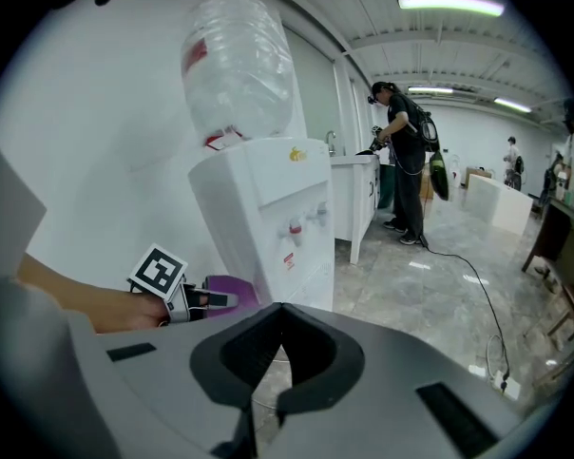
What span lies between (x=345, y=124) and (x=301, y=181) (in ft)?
8.134

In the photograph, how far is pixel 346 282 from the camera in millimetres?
922

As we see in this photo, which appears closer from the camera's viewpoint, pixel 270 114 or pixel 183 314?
pixel 183 314

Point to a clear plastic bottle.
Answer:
(238, 68)

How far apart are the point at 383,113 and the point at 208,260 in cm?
547.6

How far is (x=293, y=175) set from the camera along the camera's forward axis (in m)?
0.268

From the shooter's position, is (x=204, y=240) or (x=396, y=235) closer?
(x=204, y=240)

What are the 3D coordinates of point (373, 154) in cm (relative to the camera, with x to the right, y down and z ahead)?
(81.3, -70.5, 113.8)

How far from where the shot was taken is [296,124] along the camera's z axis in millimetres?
971

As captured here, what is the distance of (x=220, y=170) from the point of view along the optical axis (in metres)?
0.205

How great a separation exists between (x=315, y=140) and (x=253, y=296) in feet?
1.285

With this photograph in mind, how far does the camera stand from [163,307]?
0.152 metres

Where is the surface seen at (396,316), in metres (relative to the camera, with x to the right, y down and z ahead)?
(0.624, 0.494, 0.620)

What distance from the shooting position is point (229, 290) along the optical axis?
0.868ft

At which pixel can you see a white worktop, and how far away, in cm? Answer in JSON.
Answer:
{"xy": [355, 179], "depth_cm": 82.1}

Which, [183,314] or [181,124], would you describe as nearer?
[183,314]

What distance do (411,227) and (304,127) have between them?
131.9cm

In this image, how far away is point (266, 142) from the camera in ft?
0.697

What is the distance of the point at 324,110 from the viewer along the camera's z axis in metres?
1.441
